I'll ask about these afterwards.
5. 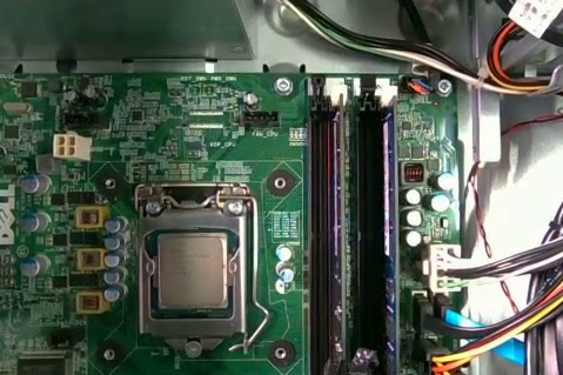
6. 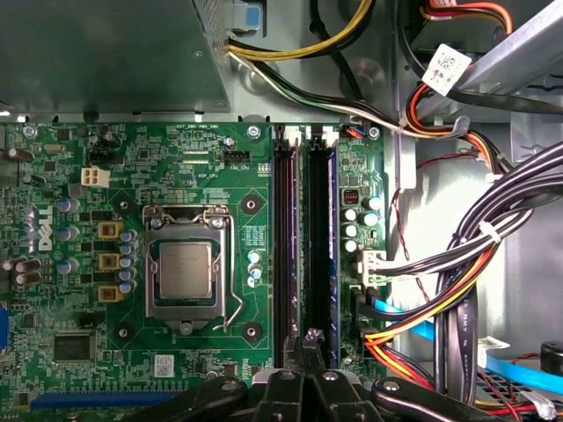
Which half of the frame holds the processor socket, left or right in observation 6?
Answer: Left.
